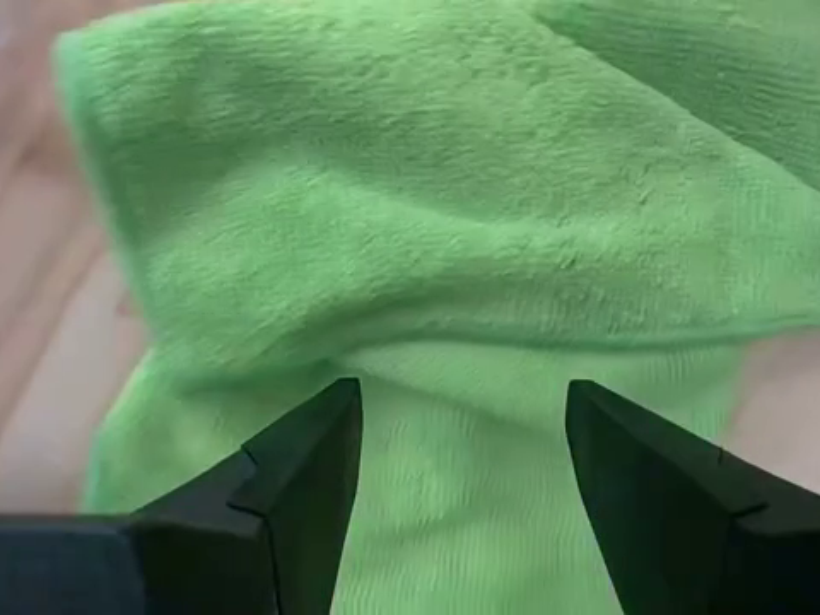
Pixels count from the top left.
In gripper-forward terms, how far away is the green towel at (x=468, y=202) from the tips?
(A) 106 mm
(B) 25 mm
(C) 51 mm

(C)

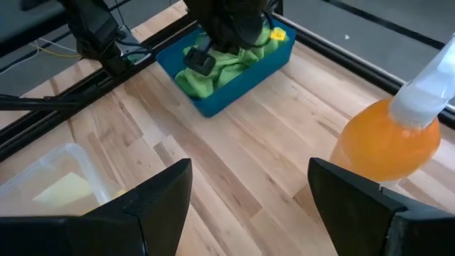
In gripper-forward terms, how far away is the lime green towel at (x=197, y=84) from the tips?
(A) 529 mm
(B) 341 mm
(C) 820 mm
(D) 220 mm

(B)

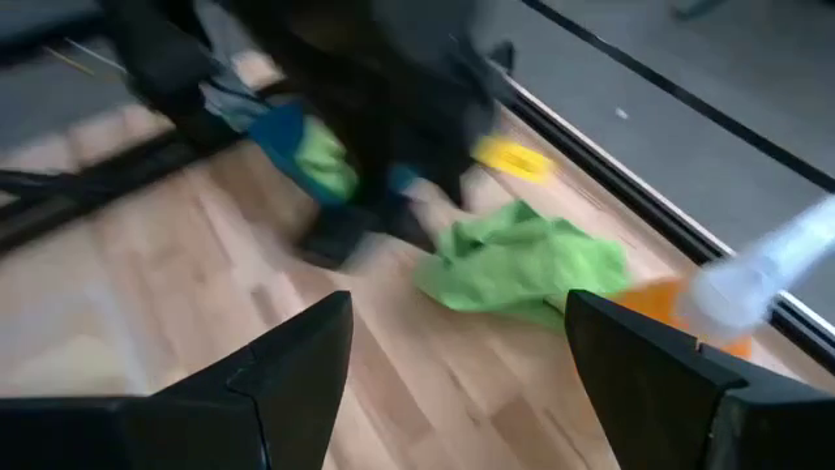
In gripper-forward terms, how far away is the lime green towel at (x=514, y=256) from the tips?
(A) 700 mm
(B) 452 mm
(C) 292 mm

(C)

